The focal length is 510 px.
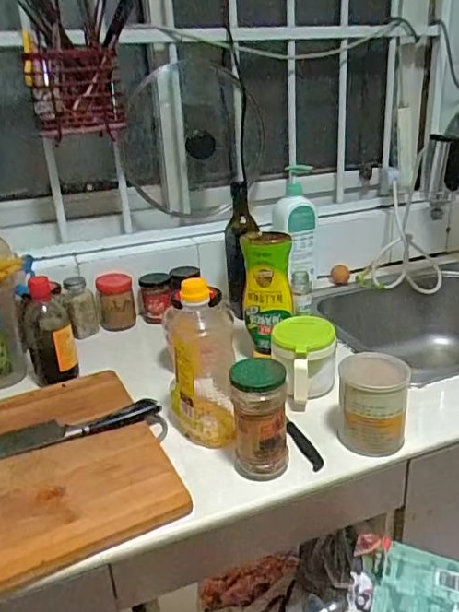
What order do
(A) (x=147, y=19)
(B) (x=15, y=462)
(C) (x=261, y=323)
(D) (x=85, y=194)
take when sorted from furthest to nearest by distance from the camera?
(D) (x=85, y=194) → (A) (x=147, y=19) → (C) (x=261, y=323) → (B) (x=15, y=462)

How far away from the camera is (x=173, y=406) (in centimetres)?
72.5

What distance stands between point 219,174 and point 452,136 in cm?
48.8

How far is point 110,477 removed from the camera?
617 mm

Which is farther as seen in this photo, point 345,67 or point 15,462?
point 345,67

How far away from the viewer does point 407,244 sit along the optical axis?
1.23m

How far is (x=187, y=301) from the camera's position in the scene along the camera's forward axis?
63.9 cm

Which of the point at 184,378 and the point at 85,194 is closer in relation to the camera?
the point at 184,378

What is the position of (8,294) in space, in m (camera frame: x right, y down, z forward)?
(-0.343, -0.018, 0.801)

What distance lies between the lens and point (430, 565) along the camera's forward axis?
0.30m

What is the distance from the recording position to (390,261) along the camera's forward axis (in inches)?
51.81

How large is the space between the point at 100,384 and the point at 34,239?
39.6 centimetres

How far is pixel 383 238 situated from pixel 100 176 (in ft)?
2.33

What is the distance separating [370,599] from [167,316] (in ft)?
2.07

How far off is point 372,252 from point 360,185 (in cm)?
17.8

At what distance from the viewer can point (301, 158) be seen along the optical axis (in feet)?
5.23

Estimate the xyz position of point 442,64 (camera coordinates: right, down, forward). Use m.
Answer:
(0.509, -0.574, 1.221)

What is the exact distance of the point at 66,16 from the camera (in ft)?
2.94

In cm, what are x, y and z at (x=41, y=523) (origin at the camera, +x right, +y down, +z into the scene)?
(-20.2, 23.4, 55.4)

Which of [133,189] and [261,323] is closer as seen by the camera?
[261,323]

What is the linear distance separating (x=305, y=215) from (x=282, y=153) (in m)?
0.44

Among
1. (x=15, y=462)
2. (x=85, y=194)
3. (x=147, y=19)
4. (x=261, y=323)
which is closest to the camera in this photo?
(x=15, y=462)

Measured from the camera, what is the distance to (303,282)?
0.96 meters
